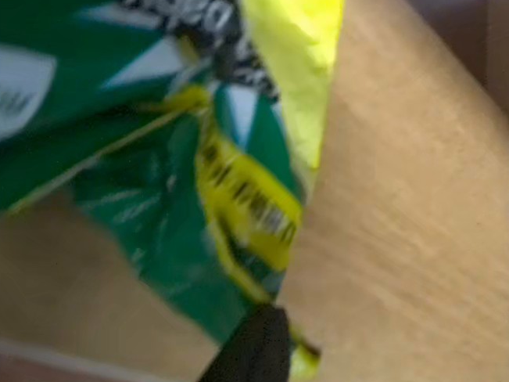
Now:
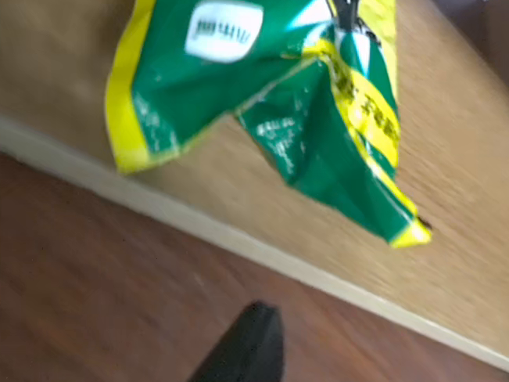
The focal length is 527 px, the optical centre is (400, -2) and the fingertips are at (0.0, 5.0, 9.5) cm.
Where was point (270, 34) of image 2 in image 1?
[73, 94]
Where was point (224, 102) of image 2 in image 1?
out of view
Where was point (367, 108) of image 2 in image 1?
[241, 192]
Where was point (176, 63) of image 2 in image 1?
out of view
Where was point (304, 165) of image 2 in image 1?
[156, 257]
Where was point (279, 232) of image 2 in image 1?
[119, 344]
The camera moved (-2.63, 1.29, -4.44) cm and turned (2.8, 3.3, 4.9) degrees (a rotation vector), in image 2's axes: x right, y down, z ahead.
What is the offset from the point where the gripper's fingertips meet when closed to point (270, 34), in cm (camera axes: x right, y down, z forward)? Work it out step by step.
Same point in image 1: (73, 94)
Lens distortion: small
Without the rotation = (73, 94) rotated by (-2.8, -3.3, -4.9) degrees = (36, 156)
Shift in x = 36 - 270 = -234 px
Pixels from centre = 36 - 400 = -364 px
Depth = (focal length · move right - pixels from centre · move ahead) / shift = (527 · (-2.63) - (-364) · (-4.44)) / (-234) = (-1386.01 - 1616.16) / (-234) = -3002.17 / (-234) = 12.8 cm
Right of the camera = (x - centre x) · depth / focal length = (270 - 400) · 12.8 / 527 = -3.2 cm
Down from the camera = (y - centre y) · depth / focal length = (34 - (-2)) · 12.8 / 527 = 0.9 cm
From the fingertips = (right, down, depth) - fingertips = (-3.2, 0.9, 12.8) - (0.0, 5.0, 9.5) = (-3.2, -4.1, 3.3) cm
Between the fingers? no
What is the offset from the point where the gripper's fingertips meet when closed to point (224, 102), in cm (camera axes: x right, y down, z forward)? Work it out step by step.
Same point in image 1: out of view, so can't triangulate
Estimated depth ≈ 11.5 cm
Right of the camera ≈ -3.8 cm
Down from the camera ≈ 2.1 cm
From the fingertips = (right, down, depth) - fingertips = (-3.8, 2.1, 11.5) - (0.0, 5.0, 9.5) = (-3.8, -2.9, 2.0) cm
Between the fingers? no
